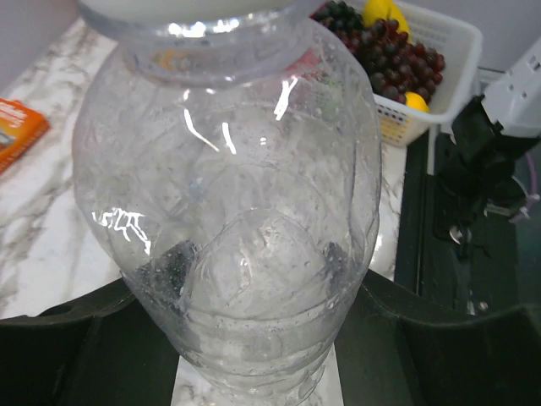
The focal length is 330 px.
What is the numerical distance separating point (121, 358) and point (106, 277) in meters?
0.399

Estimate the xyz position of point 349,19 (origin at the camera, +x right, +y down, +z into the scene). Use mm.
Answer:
(133, -323, 568)

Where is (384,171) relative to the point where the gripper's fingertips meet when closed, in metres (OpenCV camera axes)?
(0.181, -0.075, 0.371)

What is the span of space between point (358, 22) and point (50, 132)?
0.554 metres

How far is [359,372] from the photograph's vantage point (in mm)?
82

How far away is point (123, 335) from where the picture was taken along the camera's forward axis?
74 mm

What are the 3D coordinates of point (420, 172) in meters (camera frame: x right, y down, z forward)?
(0.235, -0.055, 0.524)

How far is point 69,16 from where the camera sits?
0.687 metres

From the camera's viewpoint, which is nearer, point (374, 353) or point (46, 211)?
point (374, 353)

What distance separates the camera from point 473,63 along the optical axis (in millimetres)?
497

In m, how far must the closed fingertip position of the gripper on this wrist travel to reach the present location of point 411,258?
0.366

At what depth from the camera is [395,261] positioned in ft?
1.464

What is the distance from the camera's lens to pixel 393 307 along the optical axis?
0.249ft

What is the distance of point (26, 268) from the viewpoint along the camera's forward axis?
1.398 ft

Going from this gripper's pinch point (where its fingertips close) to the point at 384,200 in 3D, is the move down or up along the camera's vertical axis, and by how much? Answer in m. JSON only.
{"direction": "up", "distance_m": 0.028}

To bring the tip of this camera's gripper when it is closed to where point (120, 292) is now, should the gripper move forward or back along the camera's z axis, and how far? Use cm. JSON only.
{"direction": "back", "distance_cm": 6.0}

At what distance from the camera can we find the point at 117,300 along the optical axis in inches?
3.26

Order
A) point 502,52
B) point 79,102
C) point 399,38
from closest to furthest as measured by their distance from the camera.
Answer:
point 399,38 → point 79,102 → point 502,52

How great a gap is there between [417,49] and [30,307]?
689mm

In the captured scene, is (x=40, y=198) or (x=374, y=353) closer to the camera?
(x=374, y=353)

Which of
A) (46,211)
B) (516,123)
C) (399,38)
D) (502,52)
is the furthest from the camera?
(502,52)

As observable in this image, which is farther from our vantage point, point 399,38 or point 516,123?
point 399,38

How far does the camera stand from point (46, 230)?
0.454m

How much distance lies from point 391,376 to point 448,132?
594 mm

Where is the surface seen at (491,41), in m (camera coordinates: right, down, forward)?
(0.406, -0.308, 0.608)

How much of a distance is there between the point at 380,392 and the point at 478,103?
42.8 centimetres

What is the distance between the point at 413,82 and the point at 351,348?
54.8cm
